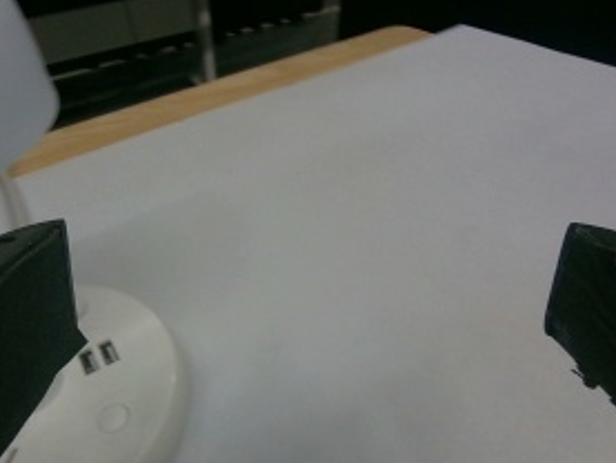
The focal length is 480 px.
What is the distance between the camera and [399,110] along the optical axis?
43.5cm

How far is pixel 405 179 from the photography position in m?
0.35

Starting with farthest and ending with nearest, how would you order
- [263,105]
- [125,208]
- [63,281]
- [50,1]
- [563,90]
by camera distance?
1. [50,1]
2. [563,90]
3. [263,105]
4. [125,208]
5. [63,281]

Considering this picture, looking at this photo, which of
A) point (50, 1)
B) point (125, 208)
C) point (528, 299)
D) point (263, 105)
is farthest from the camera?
point (50, 1)

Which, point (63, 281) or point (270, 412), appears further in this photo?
point (270, 412)

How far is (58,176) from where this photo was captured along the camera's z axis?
348mm

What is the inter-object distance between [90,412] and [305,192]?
20.4 cm

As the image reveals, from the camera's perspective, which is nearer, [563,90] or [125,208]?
[125,208]

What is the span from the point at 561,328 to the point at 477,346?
0.17 m

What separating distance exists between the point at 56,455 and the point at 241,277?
0.13 metres

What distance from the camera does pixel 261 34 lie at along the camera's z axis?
5.432 feet

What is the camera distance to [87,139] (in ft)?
1.34

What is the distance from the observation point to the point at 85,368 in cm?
19.2

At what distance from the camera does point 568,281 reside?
8.6 cm

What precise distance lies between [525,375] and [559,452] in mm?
36

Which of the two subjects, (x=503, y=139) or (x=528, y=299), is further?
(x=503, y=139)

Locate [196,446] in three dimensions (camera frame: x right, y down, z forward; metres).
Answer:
(-0.047, 0.090, 0.201)

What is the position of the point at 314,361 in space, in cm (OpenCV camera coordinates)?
(0.3, 6.2, 23.5)

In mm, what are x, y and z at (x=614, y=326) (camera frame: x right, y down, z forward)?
(46, 14, 78)

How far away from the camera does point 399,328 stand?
25.2cm

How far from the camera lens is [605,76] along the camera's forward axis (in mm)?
490

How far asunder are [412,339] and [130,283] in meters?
0.16
